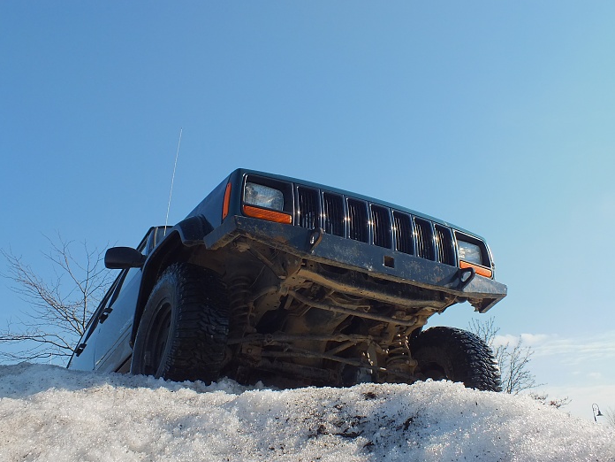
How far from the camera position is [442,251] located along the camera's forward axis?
155 inches

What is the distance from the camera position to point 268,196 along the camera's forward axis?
348 cm

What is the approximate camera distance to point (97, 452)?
1923mm

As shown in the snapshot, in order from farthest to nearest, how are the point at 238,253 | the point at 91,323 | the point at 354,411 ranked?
the point at 91,323, the point at 238,253, the point at 354,411

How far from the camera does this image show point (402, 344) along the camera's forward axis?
449 centimetres

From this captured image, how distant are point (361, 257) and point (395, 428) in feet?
5.04

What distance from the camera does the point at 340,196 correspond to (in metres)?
3.68

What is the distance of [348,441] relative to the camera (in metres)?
2.01

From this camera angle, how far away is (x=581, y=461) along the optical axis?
1.48 meters

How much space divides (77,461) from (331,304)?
2143 mm

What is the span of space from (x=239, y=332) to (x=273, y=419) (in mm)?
1729

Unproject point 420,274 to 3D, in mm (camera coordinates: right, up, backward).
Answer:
(717, -279, -3666)

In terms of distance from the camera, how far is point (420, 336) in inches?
183

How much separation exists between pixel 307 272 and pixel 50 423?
1678 millimetres

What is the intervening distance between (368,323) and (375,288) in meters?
0.66

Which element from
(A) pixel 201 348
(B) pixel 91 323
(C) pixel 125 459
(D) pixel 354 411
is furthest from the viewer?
(B) pixel 91 323

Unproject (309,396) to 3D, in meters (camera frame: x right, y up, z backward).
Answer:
(0.01, -0.74, -2.58)

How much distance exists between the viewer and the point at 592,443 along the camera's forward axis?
1554 millimetres

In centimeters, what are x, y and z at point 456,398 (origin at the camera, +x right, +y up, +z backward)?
(55, -62, -212)

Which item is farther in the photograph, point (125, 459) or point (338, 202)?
point (338, 202)

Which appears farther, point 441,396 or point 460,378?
point 460,378

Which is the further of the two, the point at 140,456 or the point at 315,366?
the point at 315,366

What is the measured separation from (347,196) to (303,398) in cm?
156
